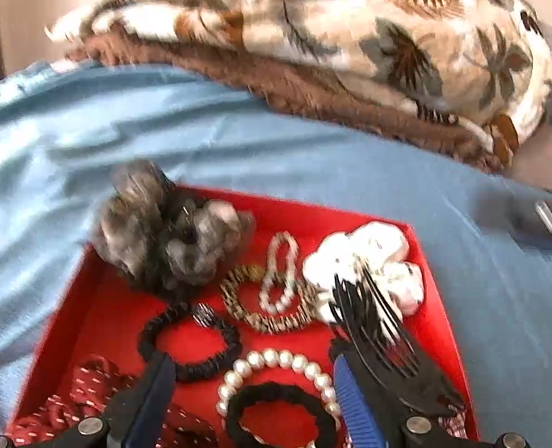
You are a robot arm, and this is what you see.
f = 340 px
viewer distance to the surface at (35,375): 0.12m
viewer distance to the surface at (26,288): 0.19m
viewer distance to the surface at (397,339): 0.18m
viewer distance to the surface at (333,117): 0.52m
